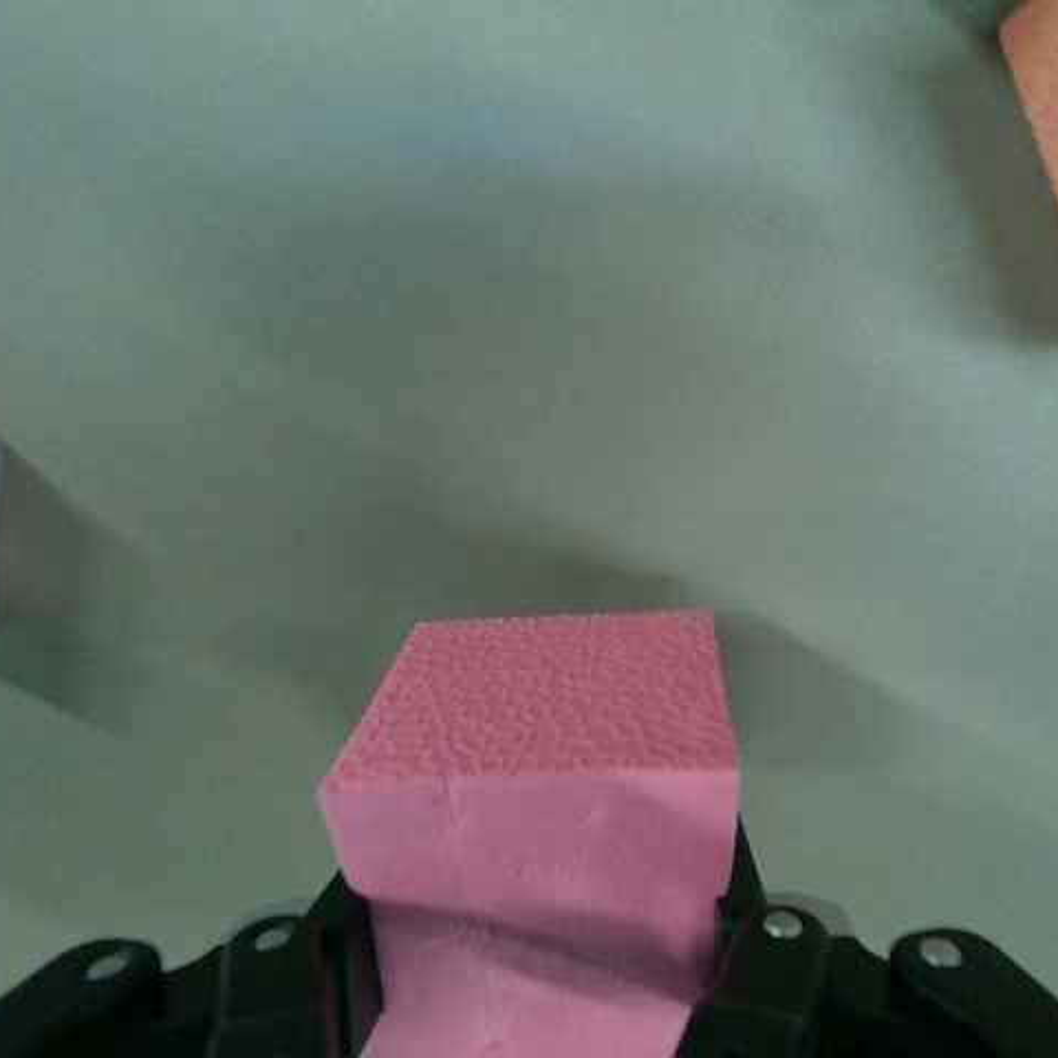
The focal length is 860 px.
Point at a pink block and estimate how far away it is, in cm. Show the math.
Pixel: (532, 792)
Endpoints: (333, 835), (732, 835)
Span in pixels = 732 - 333 = 399 px
Physical span ≈ 5.6 cm
Depth = focal length * physical span / span in pixels = 860 * 5.6 / 399 = 12.1 cm
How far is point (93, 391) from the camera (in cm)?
20.1
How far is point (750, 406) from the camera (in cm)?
17.0
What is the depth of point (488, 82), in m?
0.159
